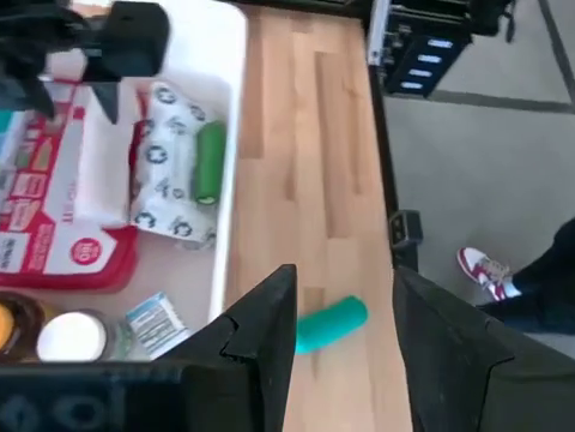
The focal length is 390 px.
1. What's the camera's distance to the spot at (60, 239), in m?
Maybe 0.417 metres.
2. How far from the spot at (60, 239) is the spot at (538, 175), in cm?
I get 185.7 centimetres.
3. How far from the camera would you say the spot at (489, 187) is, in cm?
159.6 centimetres from the camera.
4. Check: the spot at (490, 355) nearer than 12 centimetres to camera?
Yep
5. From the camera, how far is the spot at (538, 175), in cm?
Around 166.0 centimetres.
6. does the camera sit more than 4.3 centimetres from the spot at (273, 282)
Yep
